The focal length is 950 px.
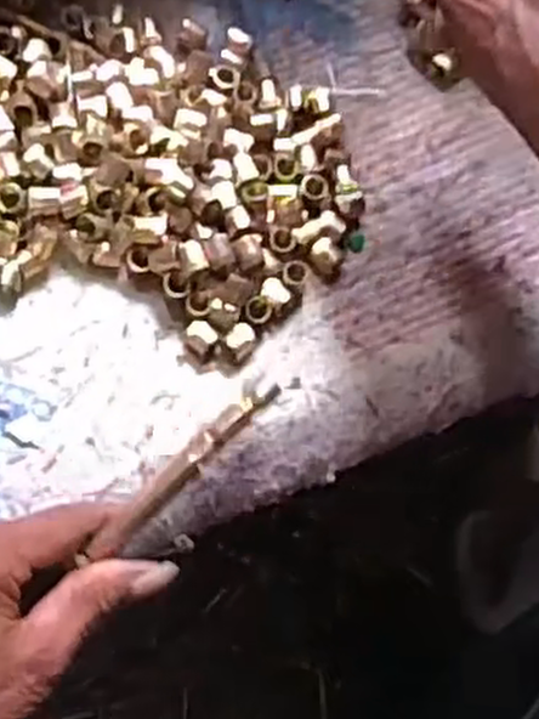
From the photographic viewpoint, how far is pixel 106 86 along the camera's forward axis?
17.11 inches

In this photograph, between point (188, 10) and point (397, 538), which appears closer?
point (188, 10)

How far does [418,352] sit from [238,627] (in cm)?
41.7

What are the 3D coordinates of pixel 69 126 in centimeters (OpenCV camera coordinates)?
(-8.7, -10.0, 41.9)

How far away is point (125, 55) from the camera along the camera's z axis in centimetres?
44.8

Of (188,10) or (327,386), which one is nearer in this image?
(327,386)

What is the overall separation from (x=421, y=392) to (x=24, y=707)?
0.707ft

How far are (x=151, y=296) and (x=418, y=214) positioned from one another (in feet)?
0.43

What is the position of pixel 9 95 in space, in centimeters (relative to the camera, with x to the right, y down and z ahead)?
(-11.5, -11.5, 42.6)

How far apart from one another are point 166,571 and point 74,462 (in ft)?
0.22

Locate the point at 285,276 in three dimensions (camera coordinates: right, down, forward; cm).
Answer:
(0.6, -3.6, 42.8)

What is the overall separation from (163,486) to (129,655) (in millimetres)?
404

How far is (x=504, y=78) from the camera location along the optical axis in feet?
1.13

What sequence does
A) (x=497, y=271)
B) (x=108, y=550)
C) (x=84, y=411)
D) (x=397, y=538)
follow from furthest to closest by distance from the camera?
(x=397, y=538)
(x=497, y=271)
(x=84, y=411)
(x=108, y=550)

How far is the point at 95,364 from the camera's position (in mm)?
410

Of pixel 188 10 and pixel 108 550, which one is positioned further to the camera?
pixel 188 10

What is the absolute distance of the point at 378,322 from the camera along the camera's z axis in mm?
433

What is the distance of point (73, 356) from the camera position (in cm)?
41.0

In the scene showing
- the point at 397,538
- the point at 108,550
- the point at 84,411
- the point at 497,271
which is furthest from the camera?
the point at 397,538

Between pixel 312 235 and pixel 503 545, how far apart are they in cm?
48.0

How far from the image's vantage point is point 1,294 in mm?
411

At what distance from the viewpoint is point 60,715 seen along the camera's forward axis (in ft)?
2.26

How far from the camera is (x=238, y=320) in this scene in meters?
0.42
